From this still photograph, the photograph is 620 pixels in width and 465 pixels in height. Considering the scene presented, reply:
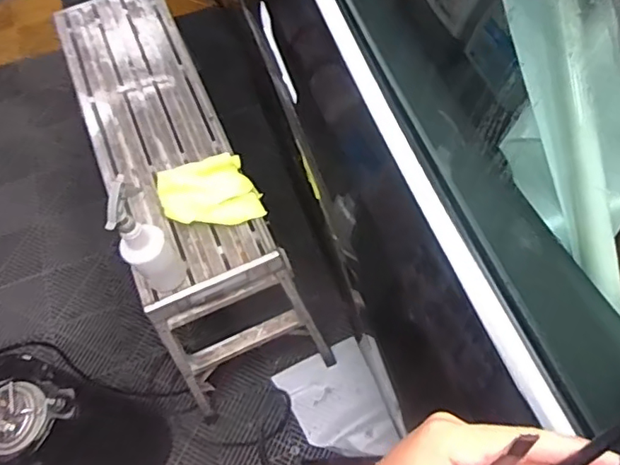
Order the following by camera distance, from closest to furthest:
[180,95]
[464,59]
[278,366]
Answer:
[464,59] → [180,95] → [278,366]

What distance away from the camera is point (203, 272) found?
126.6cm

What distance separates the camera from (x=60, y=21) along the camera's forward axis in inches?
65.40

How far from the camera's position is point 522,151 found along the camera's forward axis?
1091 mm

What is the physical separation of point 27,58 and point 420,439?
261.4 cm

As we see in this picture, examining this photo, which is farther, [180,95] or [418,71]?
[180,95]

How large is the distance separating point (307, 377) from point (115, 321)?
2.039 feet

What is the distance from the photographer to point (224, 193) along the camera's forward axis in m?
1.300

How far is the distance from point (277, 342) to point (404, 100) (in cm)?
83.0

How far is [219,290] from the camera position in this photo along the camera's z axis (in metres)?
1.278

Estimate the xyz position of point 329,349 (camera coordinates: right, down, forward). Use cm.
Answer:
(5.7, 34.1, 162.5)

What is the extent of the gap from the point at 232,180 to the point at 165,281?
27.3cm

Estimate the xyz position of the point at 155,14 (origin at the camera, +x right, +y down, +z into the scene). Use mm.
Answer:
(-435, -620, 1601)

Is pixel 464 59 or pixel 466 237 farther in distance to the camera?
pixel 464 59

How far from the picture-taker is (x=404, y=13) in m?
1.112

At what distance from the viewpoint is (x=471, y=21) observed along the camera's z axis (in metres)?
1.078

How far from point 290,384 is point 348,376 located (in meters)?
0.169

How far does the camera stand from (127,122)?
4.805 feet

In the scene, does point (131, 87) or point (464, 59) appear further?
point (131, 87)

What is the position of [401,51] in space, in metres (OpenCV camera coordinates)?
(0.193, -0.378, 1.142)

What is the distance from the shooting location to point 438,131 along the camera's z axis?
117.6 centimetres

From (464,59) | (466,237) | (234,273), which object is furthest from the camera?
(234,273)

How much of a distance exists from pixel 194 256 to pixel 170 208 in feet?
0.430
